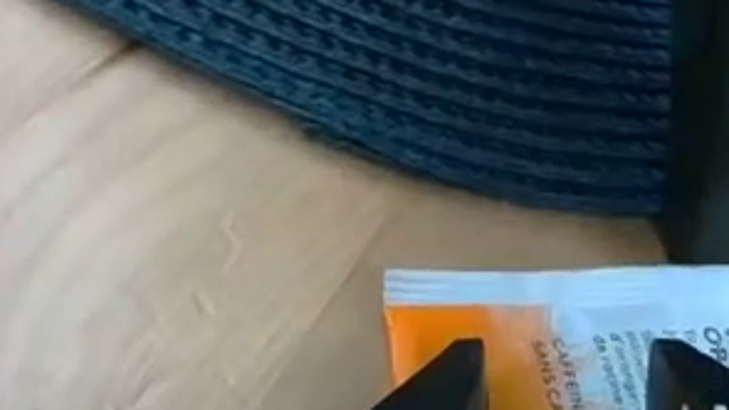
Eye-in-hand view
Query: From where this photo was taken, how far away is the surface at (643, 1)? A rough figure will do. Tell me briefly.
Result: 15 centimetres, roughly.
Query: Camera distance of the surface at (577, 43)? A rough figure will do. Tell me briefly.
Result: About 14 centimetres from the camera.
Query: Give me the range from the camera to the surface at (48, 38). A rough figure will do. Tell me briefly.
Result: 11 centimetres, roughly.
